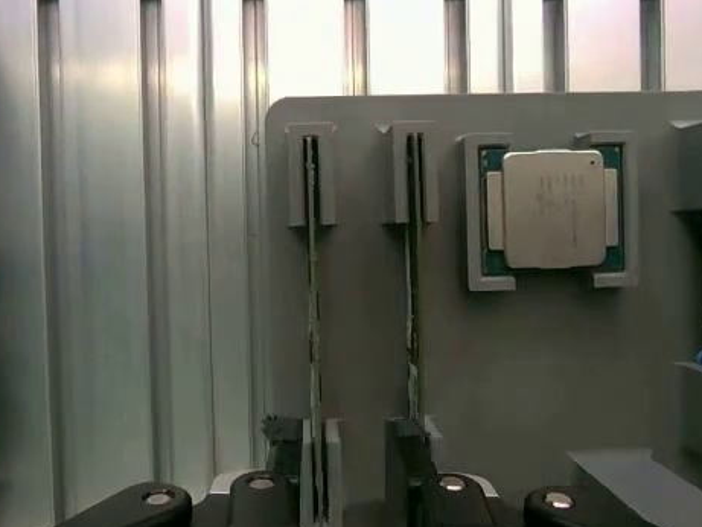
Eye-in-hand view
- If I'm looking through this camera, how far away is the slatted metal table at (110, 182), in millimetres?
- 228 mm
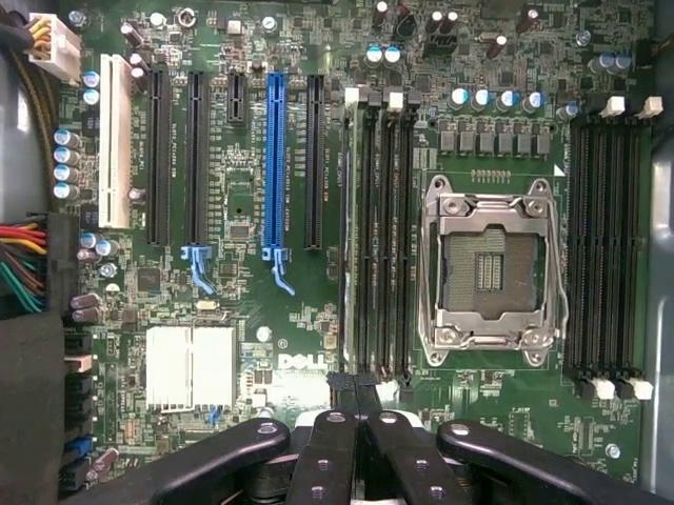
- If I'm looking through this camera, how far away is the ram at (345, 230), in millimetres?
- 223 mm
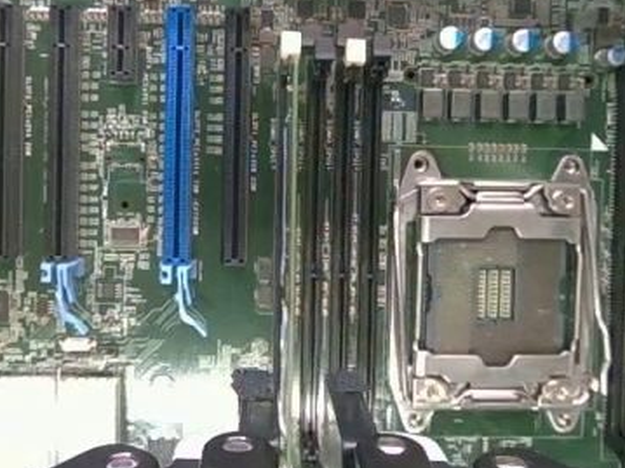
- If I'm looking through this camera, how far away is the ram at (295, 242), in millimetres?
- 250 mm
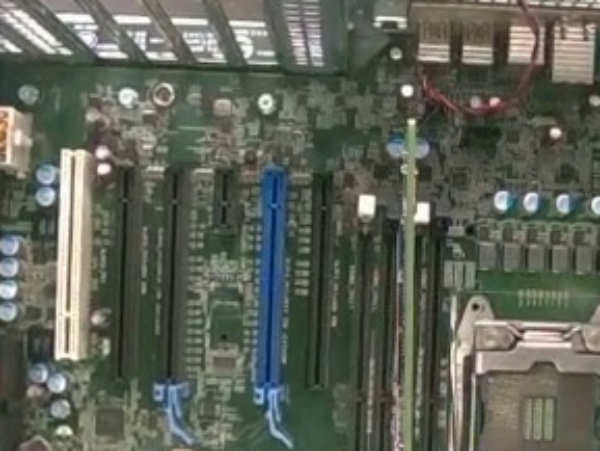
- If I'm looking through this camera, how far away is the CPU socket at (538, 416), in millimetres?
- 337 mm
